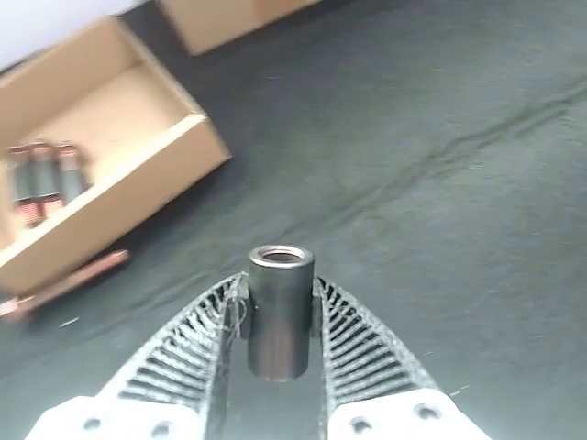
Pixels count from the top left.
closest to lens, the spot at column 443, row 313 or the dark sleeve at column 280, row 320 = The dark sleeve at column 280, row 320.
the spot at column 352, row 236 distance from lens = 9 in.
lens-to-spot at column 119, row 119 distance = 13 in.
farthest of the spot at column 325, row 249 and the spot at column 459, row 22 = The spot at column 459, row 22.
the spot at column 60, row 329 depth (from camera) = 10 in.
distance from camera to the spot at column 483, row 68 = 11 in.
